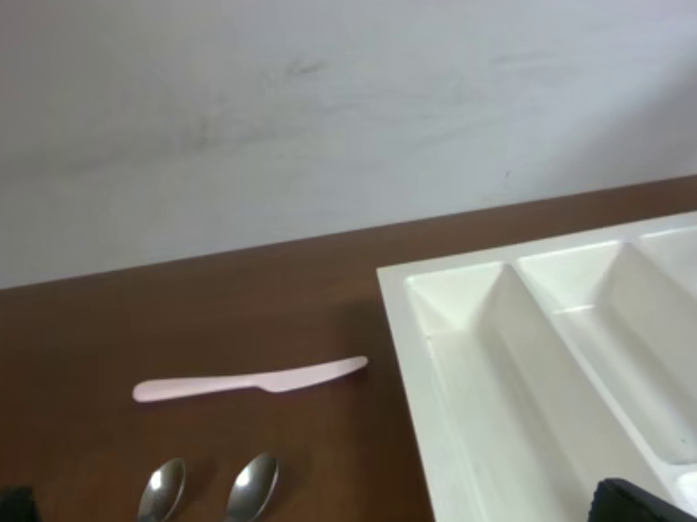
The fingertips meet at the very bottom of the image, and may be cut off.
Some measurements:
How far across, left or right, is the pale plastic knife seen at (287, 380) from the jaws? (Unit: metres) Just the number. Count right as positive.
-0.022

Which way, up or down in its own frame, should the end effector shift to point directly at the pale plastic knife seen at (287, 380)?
down

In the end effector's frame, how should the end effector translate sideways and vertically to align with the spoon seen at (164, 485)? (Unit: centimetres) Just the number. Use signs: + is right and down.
-8.8, 16.5

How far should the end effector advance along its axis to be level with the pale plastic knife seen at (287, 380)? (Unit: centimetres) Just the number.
27.6

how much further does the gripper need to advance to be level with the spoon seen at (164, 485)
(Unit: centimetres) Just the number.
18.3

